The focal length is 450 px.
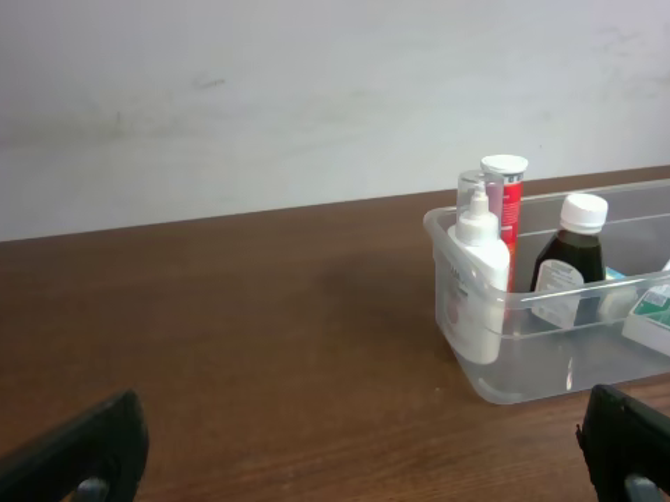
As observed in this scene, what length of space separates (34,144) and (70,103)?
6.7 centimetres

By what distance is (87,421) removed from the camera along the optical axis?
0.266 ft

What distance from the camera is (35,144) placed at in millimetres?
557

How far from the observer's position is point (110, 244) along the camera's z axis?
1.879ft

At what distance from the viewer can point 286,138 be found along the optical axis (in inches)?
23.36

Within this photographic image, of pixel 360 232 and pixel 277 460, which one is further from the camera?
pixel 360 232

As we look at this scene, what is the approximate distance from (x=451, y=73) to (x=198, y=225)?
38.6 centimetres

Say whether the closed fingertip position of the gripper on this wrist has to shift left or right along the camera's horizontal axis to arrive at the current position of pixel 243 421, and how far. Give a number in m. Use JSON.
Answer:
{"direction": "left", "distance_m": 0.068}

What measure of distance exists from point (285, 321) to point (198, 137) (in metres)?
0.292

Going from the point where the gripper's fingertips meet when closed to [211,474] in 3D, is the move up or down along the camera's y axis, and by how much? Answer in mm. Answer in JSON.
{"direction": "down", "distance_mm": 103}

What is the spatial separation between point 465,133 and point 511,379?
1.383 ft

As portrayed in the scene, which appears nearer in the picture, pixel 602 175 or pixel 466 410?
pixel 466 410

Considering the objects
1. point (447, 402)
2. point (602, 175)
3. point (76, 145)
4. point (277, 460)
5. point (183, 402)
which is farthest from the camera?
point (602, 175)

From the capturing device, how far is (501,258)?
0.295 metres

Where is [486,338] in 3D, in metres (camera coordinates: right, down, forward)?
(0.098, 0.057, 0.287)

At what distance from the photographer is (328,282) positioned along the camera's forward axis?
463 millimetres

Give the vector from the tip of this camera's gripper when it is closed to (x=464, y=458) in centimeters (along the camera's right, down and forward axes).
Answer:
(7.3, 9.4, 17.8)

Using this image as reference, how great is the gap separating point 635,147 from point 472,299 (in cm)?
58.1

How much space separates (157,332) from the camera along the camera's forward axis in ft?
1.348

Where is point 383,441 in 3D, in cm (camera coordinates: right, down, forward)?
(3.1, 12.3, 29.0)

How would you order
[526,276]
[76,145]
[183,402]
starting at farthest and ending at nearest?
[76,145]
[526,276]
[183,402]

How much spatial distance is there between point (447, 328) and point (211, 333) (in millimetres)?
203

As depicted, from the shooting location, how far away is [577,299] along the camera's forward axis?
257 mm

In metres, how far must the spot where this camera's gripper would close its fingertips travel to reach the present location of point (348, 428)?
0.223

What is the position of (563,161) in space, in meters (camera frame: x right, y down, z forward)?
(0.349, -0.138, 0.667)

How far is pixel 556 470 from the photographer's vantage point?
0.259m

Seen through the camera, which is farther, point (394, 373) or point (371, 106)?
point (371, 106)
